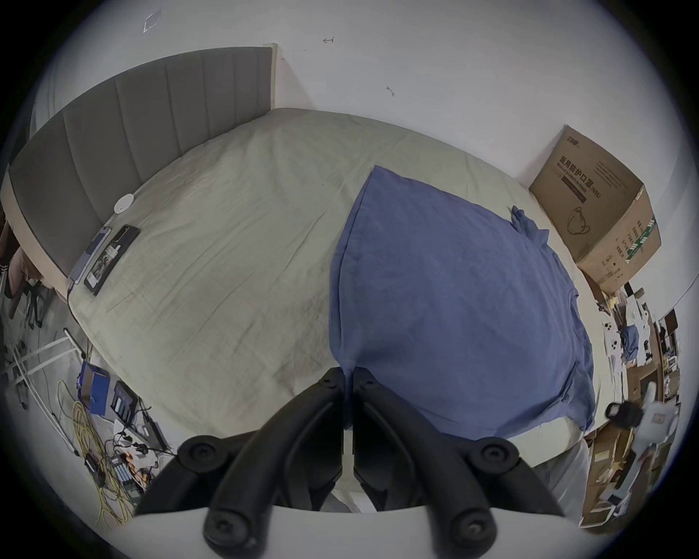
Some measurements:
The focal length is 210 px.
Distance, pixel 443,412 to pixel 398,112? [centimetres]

112.4 centimetres

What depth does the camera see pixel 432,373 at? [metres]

0.203 metres

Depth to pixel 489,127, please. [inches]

26.7 inches

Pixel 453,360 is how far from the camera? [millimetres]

214 millimetres

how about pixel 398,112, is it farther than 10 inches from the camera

Yep

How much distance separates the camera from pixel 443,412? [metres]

0.180 metres

